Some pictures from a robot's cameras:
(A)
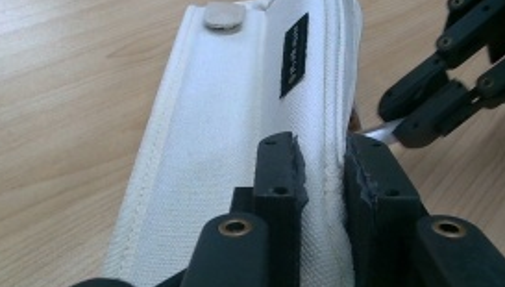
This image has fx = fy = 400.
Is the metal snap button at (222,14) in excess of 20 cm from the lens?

Yes

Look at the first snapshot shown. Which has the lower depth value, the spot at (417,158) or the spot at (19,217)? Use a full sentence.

When the spot at (417,158) and the spot at (19,217) are compared by distance to the camera, the closer is the spot at (19,217).

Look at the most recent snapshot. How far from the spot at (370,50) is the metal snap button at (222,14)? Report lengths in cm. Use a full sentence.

Measured point to point, the metal snap button at (222,14) and the spot at (370,50) are 11.9 cm apart.

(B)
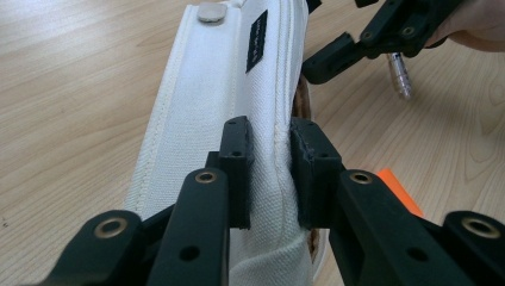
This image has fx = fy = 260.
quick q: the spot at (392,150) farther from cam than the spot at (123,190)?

Yes

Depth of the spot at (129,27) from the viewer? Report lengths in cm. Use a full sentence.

From the viewpoint of this photo, the spot at (129,27) is 24.0 cm away.

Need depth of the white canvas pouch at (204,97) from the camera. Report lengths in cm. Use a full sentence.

The distance from the camera to the white canvas pouch at (204,97) comes out to 19.5 cm.

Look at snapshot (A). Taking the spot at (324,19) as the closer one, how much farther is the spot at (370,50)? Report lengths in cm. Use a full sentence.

Subtracting the depth of the spot at (324,19) from that of the spot at (370,50) gives 13.8 cm.

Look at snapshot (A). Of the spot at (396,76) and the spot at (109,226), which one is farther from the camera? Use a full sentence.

As for the spot at (109,226) and the spot at (396,76), the farther away is the spot at (396,76).

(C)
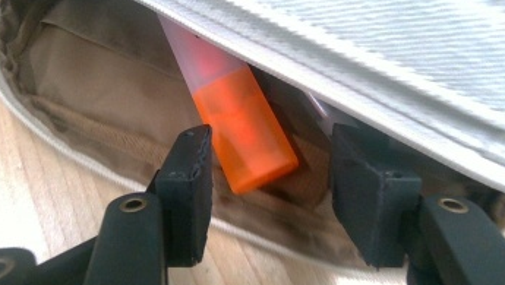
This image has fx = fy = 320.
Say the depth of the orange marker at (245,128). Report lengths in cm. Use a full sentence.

The z-distance from the camera to the orange marker at (245,128) is 9.9 cm.

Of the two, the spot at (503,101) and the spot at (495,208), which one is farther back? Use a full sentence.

Of the spot at (503,101) and the spot at (495,208), the one farther from the camera is the spot at (495,208).

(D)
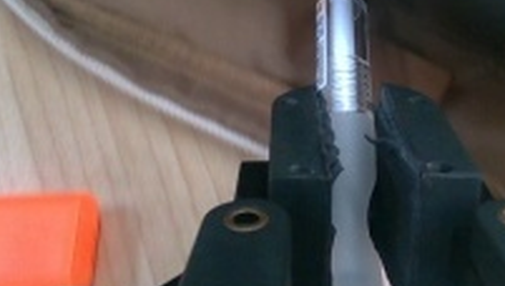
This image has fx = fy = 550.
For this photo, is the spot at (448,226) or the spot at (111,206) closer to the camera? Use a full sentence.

When the spot at (448,226) and the spot at (111,206) are compared by distance to the camera, the closer is the spot at (448,226).

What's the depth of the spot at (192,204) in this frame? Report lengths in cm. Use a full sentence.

The z-distance from the camera to the spot at (192,204) is 14.6 cm.

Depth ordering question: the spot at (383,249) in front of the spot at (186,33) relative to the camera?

Yes

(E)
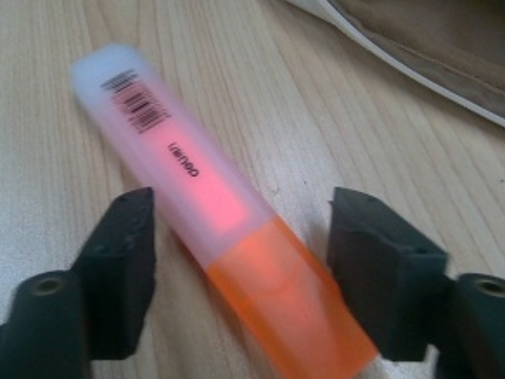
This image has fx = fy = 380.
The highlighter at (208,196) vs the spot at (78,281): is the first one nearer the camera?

No

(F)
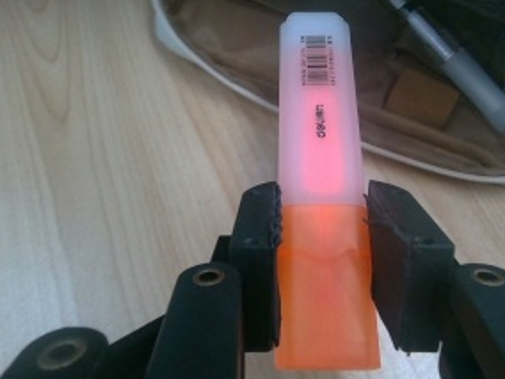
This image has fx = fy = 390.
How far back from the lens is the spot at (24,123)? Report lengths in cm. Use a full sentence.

The z-distance from the camera to the spot at (24,123) is 18.9 cm.

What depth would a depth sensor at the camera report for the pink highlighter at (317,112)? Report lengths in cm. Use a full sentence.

Relative to the camera, the pink highlighter at (317,112) sits at a depth of 10.4 cm.

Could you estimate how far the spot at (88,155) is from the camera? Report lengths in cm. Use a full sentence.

The camera sees the spot at (88,155) at a depth of 17.8 cm.

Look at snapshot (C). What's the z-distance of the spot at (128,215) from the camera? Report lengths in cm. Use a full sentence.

The spot at (128,215) lies at roughly 6.3 cm from the camera.

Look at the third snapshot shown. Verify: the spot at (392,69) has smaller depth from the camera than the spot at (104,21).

Yes

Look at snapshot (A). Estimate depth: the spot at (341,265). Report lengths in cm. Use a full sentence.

Looking through the camera, the spot at (341,265) is about 9.5 cm away.

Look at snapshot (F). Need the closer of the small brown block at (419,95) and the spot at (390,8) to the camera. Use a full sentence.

Looking at the small brown block at (419,95) and the spot at (390,8), the camera sits closer to the small brown block at (419,95).

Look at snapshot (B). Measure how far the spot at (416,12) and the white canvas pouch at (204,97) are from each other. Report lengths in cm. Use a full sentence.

Measured point to point, the spot at (416,12) and the white canvas pouch at (204,97) are 14.7 cm apart.

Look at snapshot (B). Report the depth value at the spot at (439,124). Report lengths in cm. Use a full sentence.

The distance from the camera to the spot at (439,124) is 24.9 cm.

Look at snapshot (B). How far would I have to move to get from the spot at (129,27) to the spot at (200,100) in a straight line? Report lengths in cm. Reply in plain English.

Straight-line distance, the spot at (129,27) to the spot at (200,100): 11.7 cm.

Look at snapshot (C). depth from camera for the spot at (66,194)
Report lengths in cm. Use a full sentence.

The spot at (66,194) appears at a camera distance of 12.5 cm.

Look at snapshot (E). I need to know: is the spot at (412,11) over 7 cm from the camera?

Yes

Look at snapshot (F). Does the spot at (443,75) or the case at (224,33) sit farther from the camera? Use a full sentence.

Of the spot at (443,75) and the case at (224,33), the more remote from the camera is the case at (224,33).

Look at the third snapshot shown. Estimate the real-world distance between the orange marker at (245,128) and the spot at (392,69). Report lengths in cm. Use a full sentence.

The distance from the orange marker at (245,128) to the spot at (392,69) is 4.7 cm.

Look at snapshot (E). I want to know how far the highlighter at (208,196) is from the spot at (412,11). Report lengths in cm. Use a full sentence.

Taking depth into account, the highlighter at (208,196) and the spot at (412,11) are 11.0 cm apart.

